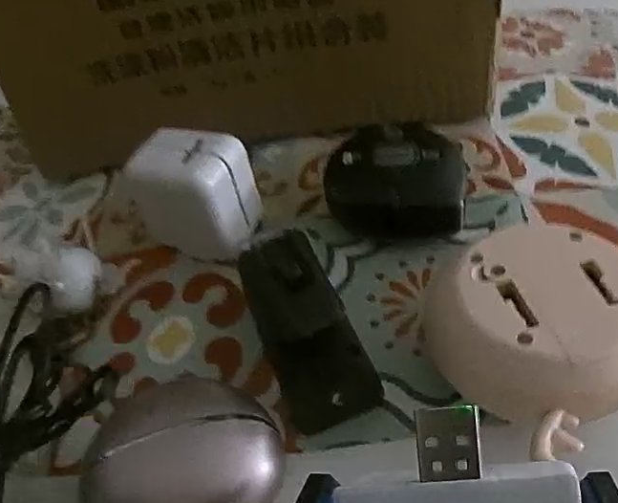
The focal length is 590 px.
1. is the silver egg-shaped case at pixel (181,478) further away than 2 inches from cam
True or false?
True.
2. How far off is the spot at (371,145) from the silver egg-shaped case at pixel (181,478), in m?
0.139 metres.
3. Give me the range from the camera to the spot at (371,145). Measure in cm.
22.3 centimetres.
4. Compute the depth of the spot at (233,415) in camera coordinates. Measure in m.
0.155 metres.
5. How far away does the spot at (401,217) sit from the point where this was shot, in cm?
20.5 centimetres.
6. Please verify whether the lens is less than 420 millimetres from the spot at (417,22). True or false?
True.
